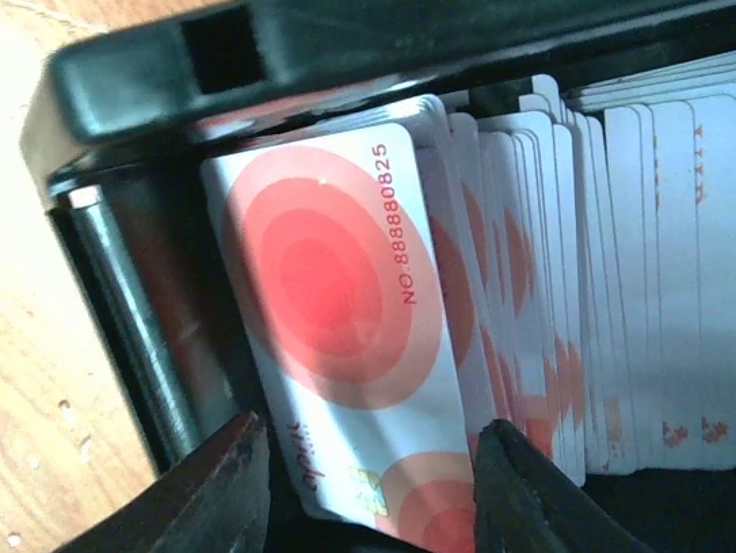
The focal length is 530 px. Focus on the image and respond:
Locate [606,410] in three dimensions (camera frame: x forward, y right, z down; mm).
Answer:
(120, 54, 30)

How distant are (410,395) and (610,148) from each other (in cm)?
6.3

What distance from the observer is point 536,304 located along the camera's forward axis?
0.110 m

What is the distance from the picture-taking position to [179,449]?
10.4 cm

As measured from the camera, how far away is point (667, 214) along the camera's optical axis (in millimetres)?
104

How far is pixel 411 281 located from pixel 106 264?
53 millimetres

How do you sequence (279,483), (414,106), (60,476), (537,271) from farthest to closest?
(60,476) → (279,483) → (537,271) → (414,106)

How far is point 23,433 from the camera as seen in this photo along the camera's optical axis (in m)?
0.154

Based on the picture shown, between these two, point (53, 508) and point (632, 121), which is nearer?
point (632, 121)

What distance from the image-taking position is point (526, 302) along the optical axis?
4.30 inches

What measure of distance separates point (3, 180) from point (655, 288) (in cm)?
15.6

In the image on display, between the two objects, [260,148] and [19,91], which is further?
[19,91]

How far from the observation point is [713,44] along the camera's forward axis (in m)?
0.097

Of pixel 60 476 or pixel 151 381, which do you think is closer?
pixel 151 381

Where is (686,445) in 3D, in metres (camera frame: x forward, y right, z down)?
(0.120, 0.072, 0.038)

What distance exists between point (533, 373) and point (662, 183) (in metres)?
0.046

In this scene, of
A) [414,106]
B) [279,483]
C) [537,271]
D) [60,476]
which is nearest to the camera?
[414,106]

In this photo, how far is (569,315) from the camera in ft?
0.366

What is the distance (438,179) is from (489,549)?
6.1 centimetres

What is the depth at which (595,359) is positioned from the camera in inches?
4.58

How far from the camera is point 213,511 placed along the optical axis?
6.8cm

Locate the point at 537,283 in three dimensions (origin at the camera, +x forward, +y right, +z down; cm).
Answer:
(10.9, 3.5, 0.1)

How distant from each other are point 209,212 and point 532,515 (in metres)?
0.081
